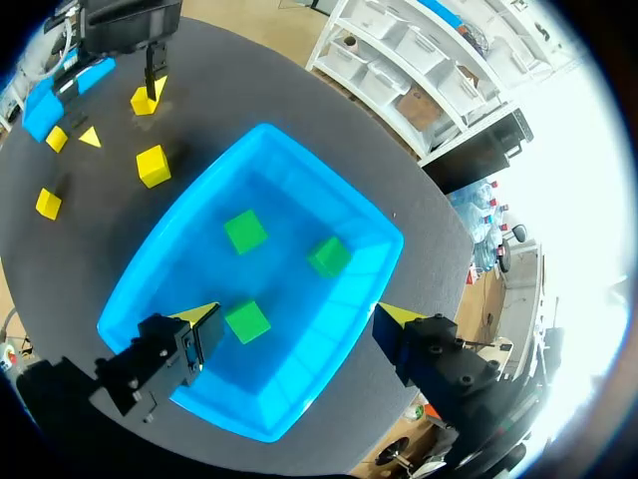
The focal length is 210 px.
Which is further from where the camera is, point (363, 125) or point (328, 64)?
point (328, 64)

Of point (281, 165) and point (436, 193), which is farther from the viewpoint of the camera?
point (436, 193)

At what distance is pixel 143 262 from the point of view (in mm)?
112

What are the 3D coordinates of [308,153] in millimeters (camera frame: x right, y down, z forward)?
(1, -68, 170)

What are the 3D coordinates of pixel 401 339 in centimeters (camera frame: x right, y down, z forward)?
(4.0, 4.5, 7.5)

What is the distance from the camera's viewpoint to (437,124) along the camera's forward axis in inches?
47.83

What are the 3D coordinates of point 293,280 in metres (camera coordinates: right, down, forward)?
(-0.013, 0.047, 0.207)

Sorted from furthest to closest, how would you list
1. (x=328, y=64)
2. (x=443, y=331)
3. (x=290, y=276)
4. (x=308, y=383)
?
(x=328, y=64), (x=290, y=276), (x=308, y=383), (x=443, y=331)

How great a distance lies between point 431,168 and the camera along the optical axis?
1.375m

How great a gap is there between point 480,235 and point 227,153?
1.430 m

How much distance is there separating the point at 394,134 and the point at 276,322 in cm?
160.3

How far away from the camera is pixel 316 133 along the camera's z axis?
26.1cm

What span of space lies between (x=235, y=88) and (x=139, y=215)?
21.6 cm

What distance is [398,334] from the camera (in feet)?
0.254

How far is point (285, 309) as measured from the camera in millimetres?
198

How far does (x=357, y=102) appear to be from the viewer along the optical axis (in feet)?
4.296

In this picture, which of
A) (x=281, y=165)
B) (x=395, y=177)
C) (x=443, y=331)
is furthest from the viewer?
(x=395, y=177)

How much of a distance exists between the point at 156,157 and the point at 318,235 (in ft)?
0.634

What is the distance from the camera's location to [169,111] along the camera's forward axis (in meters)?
0.203

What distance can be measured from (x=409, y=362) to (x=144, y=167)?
255 millimetres

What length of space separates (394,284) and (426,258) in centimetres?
7.6

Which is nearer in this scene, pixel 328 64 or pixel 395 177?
pixel 395 177

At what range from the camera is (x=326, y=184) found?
17.9cm
